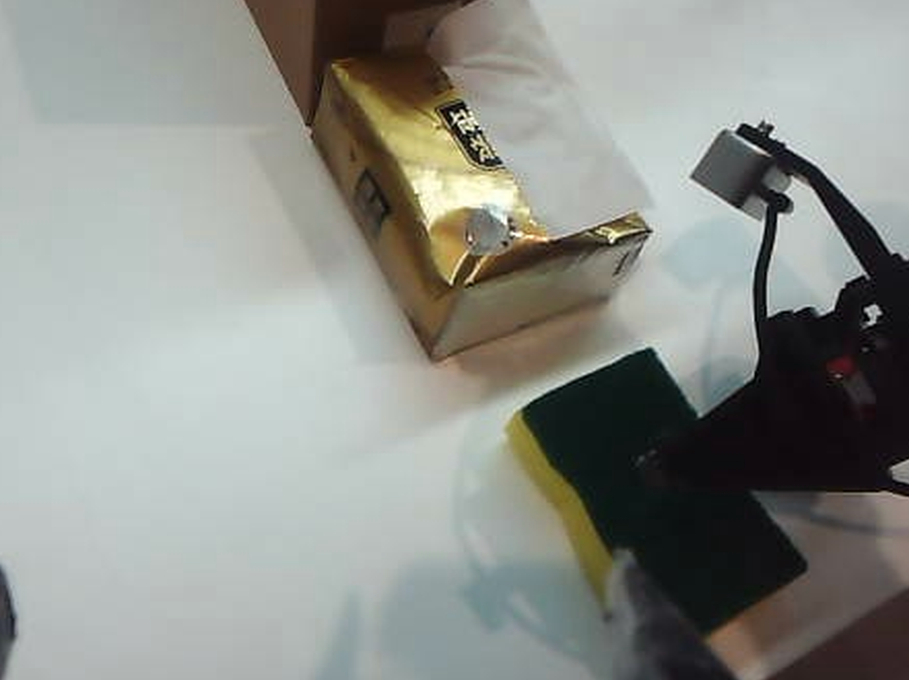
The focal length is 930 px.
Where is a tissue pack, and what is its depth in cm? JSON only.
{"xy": [475, 268], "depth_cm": 37.2}
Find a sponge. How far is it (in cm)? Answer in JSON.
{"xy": [714, 551], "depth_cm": 35.2}
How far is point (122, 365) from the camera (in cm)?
38.6
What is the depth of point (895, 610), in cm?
37.8
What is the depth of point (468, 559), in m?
0.363
